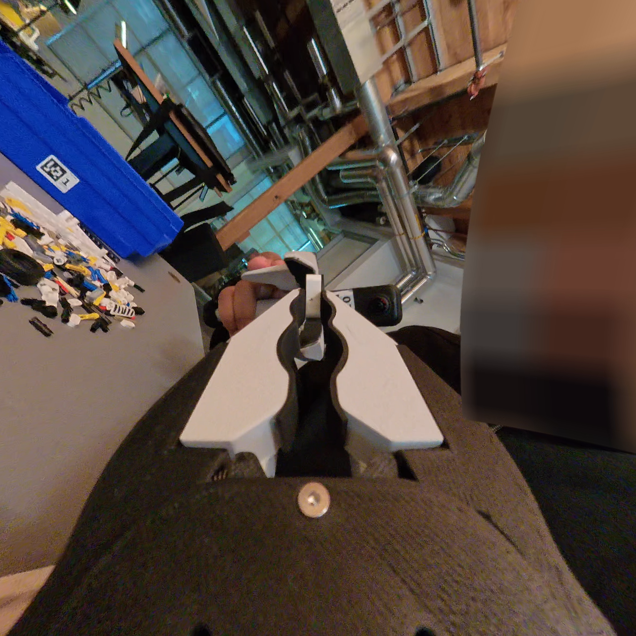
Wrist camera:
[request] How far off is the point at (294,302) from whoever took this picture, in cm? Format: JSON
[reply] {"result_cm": 12.1}
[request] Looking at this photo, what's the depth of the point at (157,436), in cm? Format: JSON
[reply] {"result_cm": 6.5}
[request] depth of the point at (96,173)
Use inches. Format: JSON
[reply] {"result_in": 15.5}
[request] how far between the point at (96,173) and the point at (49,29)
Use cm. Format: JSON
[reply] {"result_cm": 436.9}
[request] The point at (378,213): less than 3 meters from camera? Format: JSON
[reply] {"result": false}
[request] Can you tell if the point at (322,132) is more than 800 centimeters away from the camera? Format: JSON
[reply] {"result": false}
